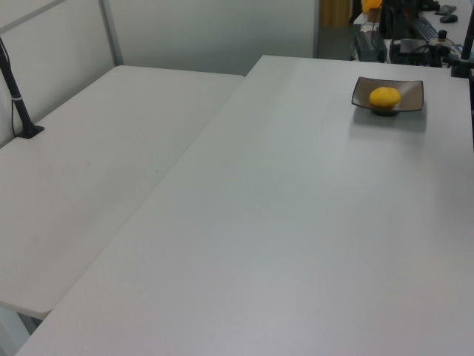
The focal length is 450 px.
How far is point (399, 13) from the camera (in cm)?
114.5
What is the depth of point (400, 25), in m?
1.138
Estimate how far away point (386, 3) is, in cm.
114.7
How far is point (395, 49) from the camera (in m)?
1.184
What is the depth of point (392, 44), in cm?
118.4
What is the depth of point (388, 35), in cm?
126.3
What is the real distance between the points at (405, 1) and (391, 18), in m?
0.054
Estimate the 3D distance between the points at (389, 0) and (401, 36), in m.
0.096
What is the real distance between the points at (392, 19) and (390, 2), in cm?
4.6
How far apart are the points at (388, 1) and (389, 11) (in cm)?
5.3
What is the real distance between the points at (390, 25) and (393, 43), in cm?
4.6
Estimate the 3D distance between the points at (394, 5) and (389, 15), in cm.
3.6
